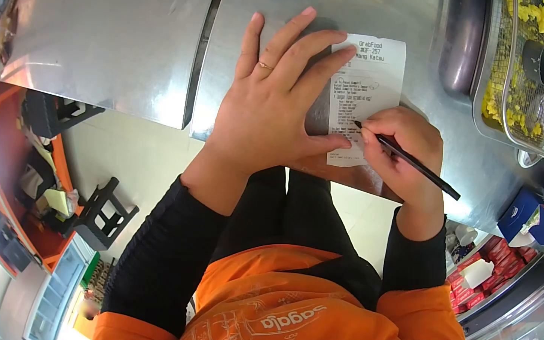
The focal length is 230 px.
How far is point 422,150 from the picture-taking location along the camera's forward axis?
0.577ft

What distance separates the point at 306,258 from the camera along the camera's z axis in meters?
0.44

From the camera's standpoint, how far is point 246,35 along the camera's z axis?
19.0 cm

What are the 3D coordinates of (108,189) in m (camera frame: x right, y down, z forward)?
(-1.242, 0.134, 1.402)

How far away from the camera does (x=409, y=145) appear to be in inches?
7.14

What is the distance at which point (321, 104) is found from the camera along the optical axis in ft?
0.77

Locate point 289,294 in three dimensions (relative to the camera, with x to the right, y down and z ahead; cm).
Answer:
(2.1, 17.3, 28.5)

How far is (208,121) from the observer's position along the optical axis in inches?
9.70

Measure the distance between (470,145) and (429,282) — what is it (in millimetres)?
238

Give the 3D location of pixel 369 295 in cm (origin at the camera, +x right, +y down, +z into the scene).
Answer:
(18.4, 24.5, 36.8)

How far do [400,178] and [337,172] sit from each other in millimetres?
86

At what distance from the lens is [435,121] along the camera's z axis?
0.22m

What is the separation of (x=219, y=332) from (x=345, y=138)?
0.818ft

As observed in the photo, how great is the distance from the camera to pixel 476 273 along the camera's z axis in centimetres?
89.4

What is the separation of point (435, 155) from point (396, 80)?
0.293 feet

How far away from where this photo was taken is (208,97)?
0.782ft
